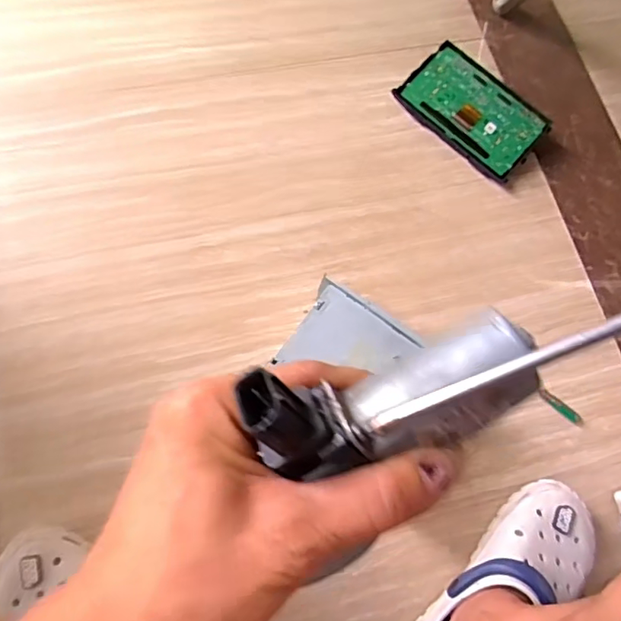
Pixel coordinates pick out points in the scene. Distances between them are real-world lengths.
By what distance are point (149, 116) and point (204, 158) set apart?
0.104 meters

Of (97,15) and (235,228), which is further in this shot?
(97,15)

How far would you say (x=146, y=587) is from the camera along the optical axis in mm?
156

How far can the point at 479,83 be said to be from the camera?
729mm

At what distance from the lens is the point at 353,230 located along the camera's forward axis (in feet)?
2.302

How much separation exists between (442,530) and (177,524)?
1.774 ft

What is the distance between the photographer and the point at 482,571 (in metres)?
0.529

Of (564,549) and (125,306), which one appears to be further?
(125,306)

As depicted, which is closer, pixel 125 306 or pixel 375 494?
pixel 375 494

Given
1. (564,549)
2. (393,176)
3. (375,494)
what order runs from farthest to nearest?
1. (393,176)
2. (564,549)
3. (375,494)

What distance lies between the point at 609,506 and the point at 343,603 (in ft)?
1.076

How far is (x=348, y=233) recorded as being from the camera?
27.56 inches

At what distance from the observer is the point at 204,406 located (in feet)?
0.570

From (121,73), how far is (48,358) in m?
0.418

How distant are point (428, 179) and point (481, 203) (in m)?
0.078

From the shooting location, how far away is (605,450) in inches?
24.98

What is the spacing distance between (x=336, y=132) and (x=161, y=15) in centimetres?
32.4

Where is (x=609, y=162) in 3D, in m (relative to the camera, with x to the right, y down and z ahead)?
(0.413, -0.204, 0.735)

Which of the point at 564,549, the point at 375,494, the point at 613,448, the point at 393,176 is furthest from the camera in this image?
the point at 393,176

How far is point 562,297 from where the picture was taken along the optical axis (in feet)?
2.242

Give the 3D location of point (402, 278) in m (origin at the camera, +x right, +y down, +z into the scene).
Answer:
(0.120, -0.042, 0.698)

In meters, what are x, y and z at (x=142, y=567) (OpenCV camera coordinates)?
(-0.050, 0.076, 0.158)

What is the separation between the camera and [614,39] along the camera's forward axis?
0.790 m
